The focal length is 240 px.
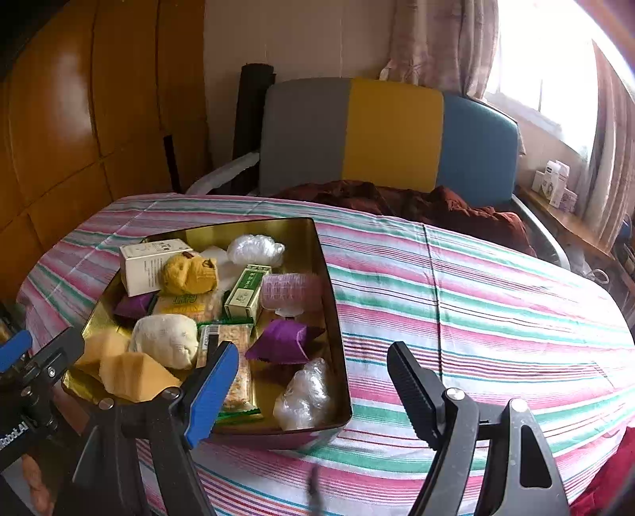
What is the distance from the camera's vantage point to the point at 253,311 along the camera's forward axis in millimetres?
247

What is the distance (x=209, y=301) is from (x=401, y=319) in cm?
22.1

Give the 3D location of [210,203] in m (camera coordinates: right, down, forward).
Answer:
(-0.239, -0.173, 0.523)

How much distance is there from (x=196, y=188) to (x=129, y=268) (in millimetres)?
547

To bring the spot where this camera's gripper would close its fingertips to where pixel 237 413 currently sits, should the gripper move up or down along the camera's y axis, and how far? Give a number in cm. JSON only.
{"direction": "down", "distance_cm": 7.0}

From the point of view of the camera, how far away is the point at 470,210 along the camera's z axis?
0.549 m

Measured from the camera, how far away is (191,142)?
109.8 cm

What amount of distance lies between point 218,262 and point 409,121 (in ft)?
2.872

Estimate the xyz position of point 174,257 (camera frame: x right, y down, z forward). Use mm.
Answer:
(-166, -24, 263)

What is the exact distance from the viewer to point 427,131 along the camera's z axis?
740 mm

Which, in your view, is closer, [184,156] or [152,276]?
[152,276]

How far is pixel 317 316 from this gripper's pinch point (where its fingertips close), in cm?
13.4

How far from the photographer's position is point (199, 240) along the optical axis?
0.344 metres

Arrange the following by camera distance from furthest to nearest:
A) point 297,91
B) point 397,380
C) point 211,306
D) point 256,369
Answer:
point 297,91 → point 211,306 → point 256,369 → point 397,380

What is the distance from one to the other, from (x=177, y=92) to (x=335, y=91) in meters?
0.823

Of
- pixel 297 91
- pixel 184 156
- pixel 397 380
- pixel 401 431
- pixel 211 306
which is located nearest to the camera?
pixel 397 380

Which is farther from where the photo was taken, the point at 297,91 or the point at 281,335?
the point at 297,91

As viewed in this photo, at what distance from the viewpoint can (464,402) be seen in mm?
62

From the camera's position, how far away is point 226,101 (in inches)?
42.62

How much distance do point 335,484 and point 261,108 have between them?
1.292m

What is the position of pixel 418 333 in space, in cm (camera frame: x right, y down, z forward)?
(12.1, 6.4, 25.3)

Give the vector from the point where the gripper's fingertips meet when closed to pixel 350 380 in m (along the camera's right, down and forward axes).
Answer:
(0.035, 0.060, 0.082)

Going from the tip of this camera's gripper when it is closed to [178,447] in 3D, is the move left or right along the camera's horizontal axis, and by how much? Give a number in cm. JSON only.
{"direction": "left", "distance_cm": 3.8}

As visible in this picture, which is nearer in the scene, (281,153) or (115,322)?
(115,322)

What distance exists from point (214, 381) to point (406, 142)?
977 mm

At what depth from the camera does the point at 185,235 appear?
33.5 cm

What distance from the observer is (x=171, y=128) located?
0.922 meters
